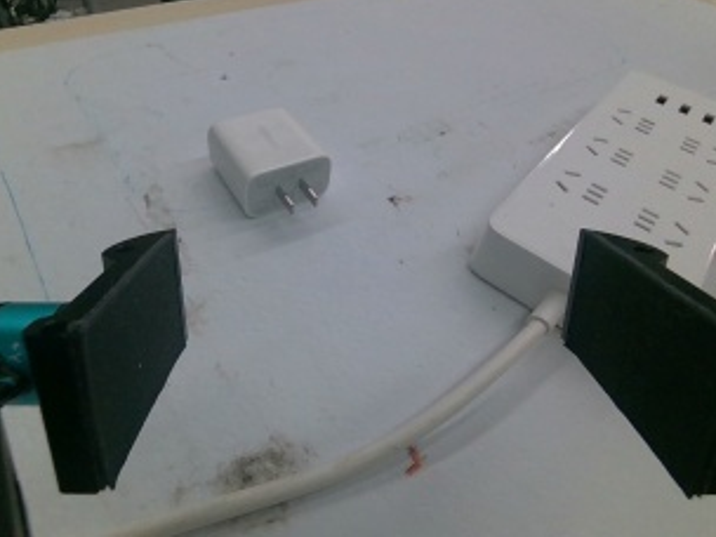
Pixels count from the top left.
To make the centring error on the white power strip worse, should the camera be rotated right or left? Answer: left
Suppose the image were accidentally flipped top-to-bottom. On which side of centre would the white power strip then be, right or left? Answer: right
